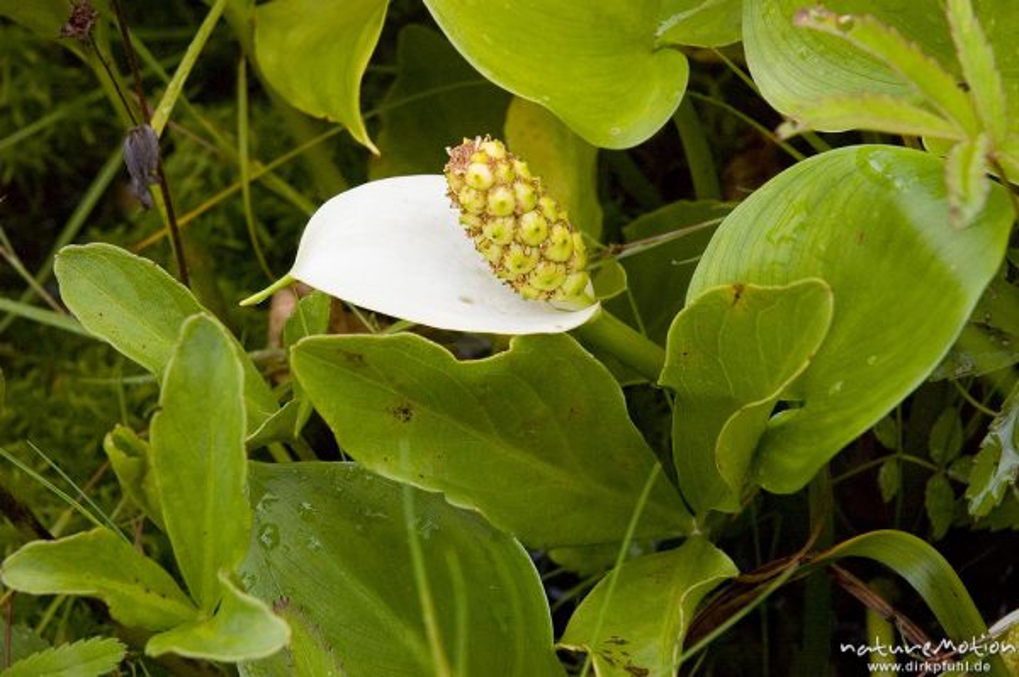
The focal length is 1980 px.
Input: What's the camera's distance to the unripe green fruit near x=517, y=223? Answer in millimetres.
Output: 243 millimetres
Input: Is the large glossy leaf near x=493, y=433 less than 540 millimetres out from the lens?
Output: yes
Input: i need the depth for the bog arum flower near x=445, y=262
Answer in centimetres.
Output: 25.1 centimetres
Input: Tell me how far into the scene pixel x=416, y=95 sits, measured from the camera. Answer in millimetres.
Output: 337 millimetres
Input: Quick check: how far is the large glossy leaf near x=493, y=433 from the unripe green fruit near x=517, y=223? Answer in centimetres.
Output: 2.8 centimetres
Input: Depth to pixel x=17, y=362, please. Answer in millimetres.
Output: 369 millimetres
